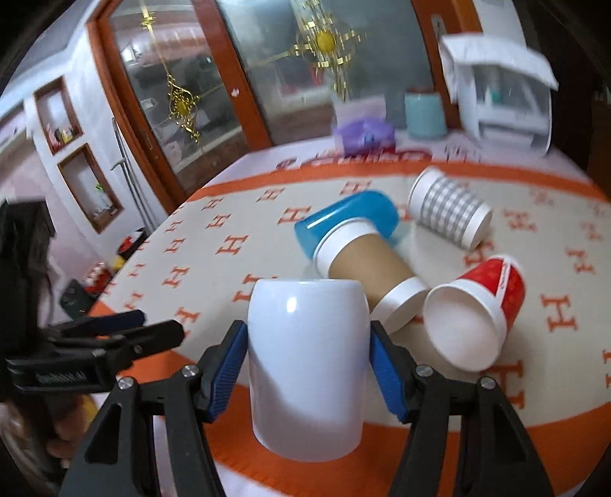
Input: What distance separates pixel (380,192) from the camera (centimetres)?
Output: Roughly 24.7 cm.
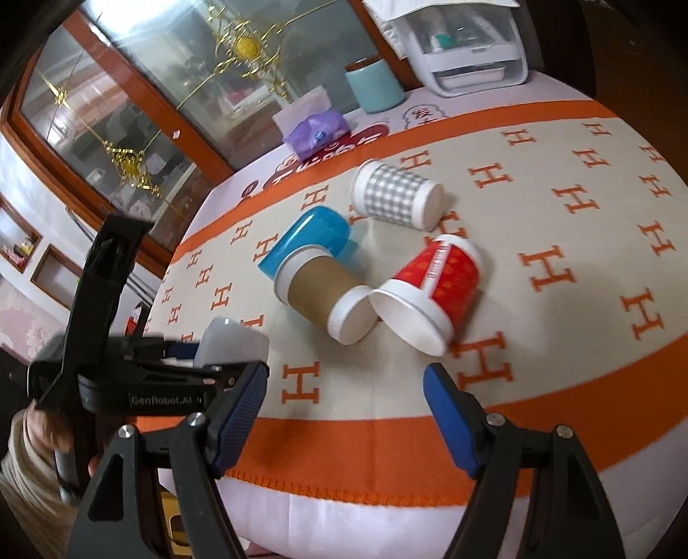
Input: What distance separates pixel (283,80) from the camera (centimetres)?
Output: Roughly 54.1 cm.
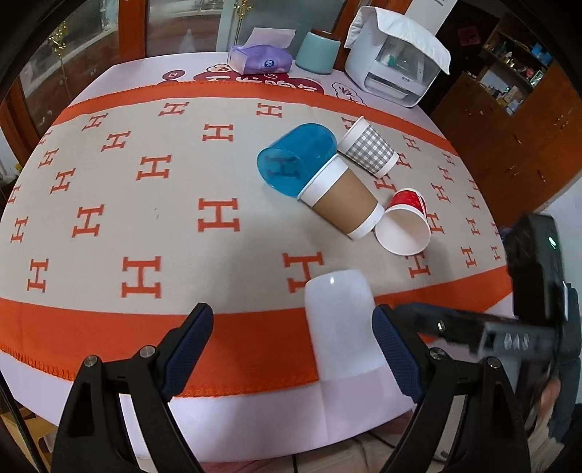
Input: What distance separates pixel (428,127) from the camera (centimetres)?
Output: Roughly 56.3 cm.
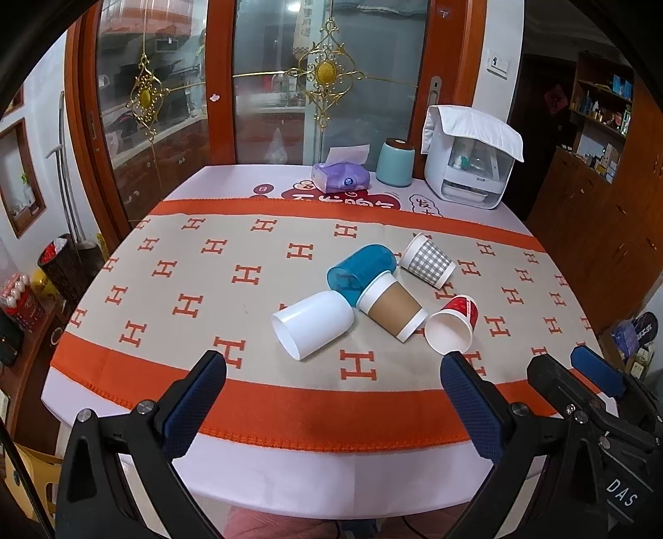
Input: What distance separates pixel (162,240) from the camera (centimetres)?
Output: Roughly 47.0 cm.
